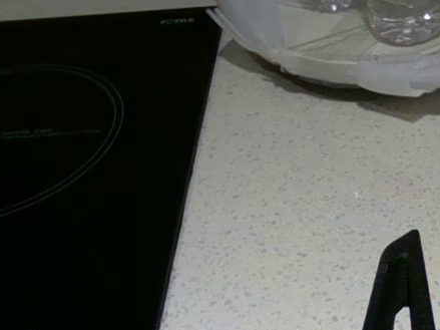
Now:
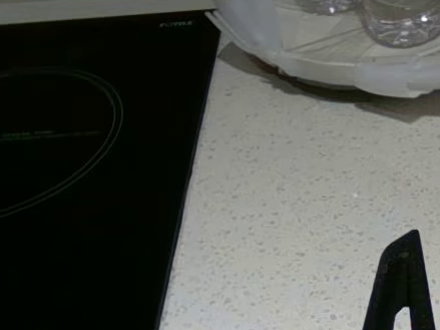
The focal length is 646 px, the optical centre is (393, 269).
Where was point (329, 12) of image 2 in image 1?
[331, 10]
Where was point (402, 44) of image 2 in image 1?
[405, 42]
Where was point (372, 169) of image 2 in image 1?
[374, 168]
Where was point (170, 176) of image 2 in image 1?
[171, 175]
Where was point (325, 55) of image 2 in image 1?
[327, 53]
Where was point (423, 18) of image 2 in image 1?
[426, 16]
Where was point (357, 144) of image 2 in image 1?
[359, 144]
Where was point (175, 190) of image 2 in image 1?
[176, 189]
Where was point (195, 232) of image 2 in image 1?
[196, 232]
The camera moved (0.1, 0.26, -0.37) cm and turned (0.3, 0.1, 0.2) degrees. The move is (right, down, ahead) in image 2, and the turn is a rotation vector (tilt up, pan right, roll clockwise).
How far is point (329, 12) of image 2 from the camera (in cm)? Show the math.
Same point in image 1: (331, 10)
Lens distortion: small
Without the rotation = (331, 10) rotated by (-0.3, -0.1, -0.2) degrees = (329, 14)
Disparity in y = 14 − 12 = 2 px, too small to triangulate
Depth by eye ≈ 54.0 cm
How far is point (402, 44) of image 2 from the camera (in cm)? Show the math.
Same point in image 1: (405, 42)
Lens distortion: small
Without the rotation = (405, 42) rotated by (-0.3, -0.1, -0.2) degrees = (403, 46)
Disparity in y = 46 − 44 = 2 px, too small to triangulate
Depth by eye ≈ 50.5 cm
